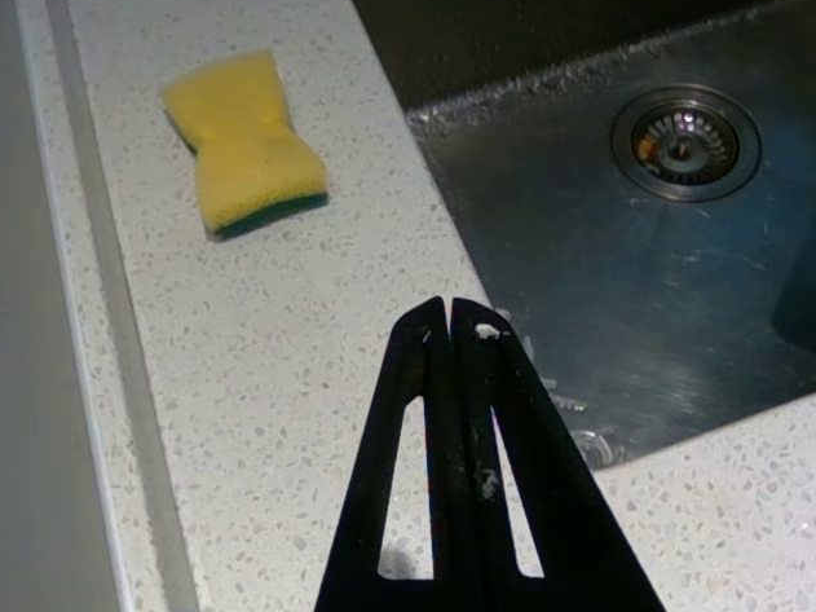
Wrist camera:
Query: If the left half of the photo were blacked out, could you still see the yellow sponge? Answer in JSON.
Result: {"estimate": "no"}
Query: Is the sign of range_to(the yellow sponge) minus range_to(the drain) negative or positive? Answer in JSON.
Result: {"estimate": "negative"}
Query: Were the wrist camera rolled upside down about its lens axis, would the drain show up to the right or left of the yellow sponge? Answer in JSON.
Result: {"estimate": "left"}
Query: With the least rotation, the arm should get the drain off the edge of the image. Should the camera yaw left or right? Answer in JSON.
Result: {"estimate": "left"}
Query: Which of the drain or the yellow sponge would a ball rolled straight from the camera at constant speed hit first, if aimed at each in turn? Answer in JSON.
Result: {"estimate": "the yellow sponge"}
